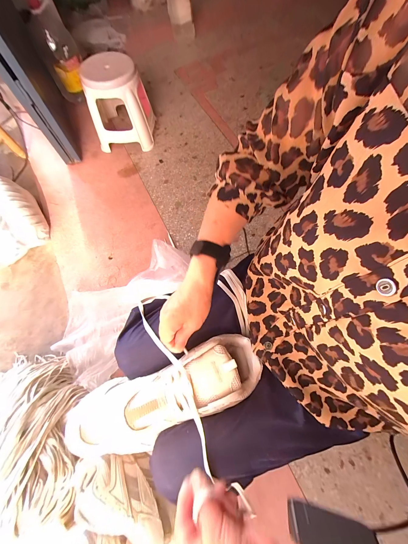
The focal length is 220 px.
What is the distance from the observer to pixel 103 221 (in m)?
1.077

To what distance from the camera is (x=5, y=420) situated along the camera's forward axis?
0.513m

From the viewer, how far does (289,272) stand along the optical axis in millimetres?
238

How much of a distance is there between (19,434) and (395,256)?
0.752 meters

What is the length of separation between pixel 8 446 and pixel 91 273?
0.603 meters

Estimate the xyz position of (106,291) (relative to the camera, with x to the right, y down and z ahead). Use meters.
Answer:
(-0.396, 0.081, 0.884)

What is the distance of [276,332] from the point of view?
0.320m

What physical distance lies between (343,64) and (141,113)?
133.6 cm

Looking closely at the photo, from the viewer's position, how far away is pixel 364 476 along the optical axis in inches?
25.92

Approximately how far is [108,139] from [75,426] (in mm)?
1322

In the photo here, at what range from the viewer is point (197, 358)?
12.74 inches

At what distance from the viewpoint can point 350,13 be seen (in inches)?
6.21

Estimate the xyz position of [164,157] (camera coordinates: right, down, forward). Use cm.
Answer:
(-22.8, -66.1, 125.7)

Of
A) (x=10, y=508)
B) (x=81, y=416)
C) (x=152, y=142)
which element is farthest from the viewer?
(x=152, y=142)

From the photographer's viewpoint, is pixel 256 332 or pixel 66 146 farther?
pixel 66 146

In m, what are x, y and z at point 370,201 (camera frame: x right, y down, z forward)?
(0.119, -0.050, 0.155)

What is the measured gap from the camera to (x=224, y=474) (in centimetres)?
29.4

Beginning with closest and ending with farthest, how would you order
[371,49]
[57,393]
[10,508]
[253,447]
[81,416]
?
[371,49] < [253,447] < [81,416] < [10,508] < [57,393]

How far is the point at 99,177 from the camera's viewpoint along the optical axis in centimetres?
118.3

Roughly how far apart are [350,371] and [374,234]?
141 mm

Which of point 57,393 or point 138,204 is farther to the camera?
point 138,204

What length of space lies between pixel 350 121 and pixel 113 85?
1.290 m
